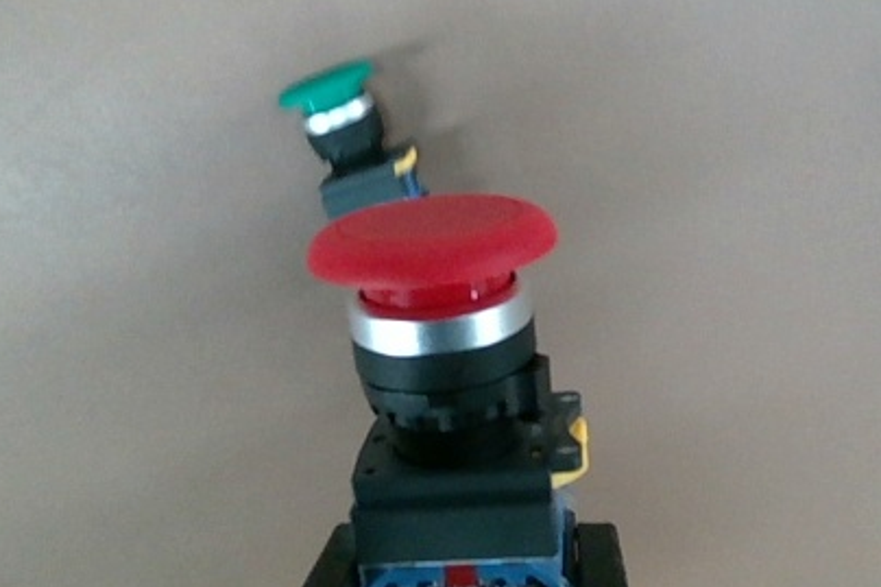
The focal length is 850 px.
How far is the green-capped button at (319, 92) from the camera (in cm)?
32.1
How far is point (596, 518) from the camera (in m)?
0.406
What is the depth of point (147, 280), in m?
0.377
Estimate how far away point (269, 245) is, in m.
0.367
